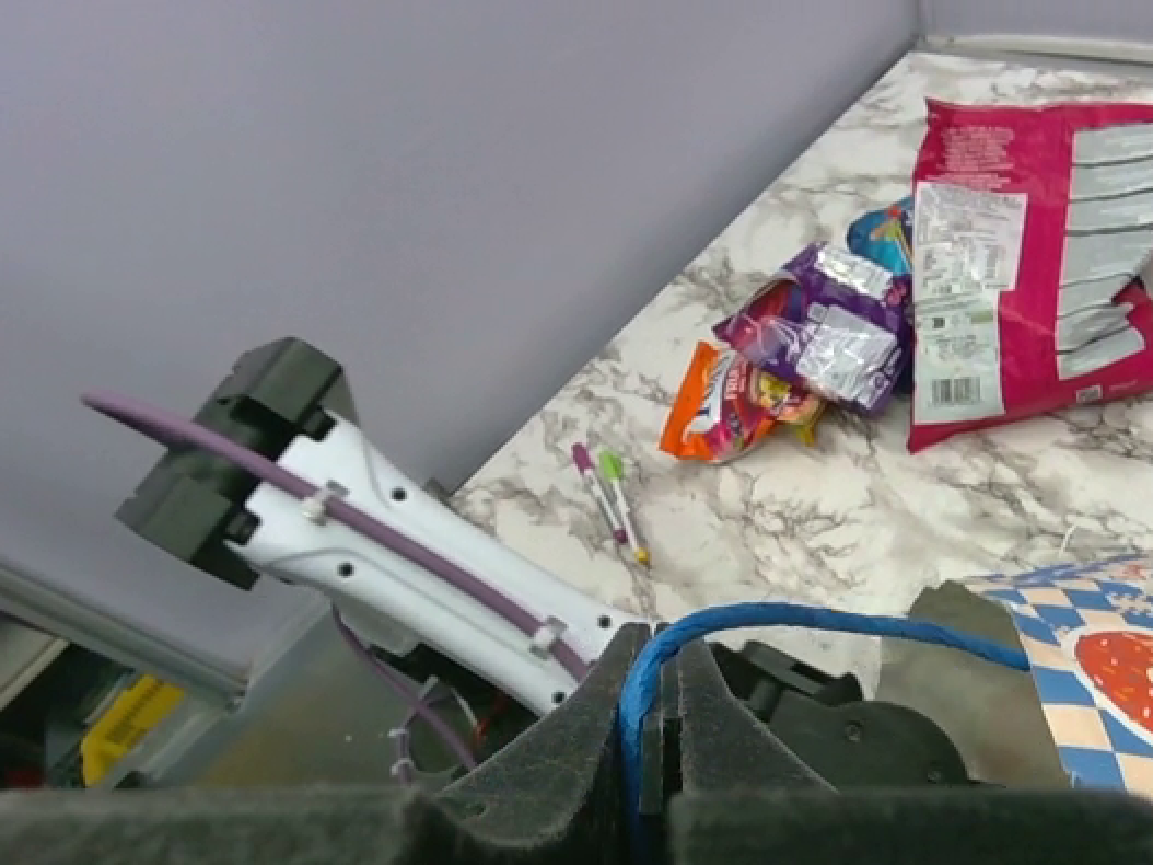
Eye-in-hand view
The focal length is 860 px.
Question: Wider than 200 millimetres? I mean the purple bag at <825, 327>.
(1) No
(2) Yes
Answer: (1)

Question: i need the depth for the purple bag at <825, 327>
(1) 662 millimetres
(2) 316 millimetres
(3) 1384 millimetres
Answer: (1)

Question: camera to the red-pink packet at <1044, 206> distance pls
(1) 596 millimetres
(2) 297 millimetres
Answer: (1)

Question: Let me check the distance from the red-pink packet at <1044, 206> to the purple bag at <825, 327>.
(1) 80 millimetres
(2) 172 millimetres
Answer: (2)

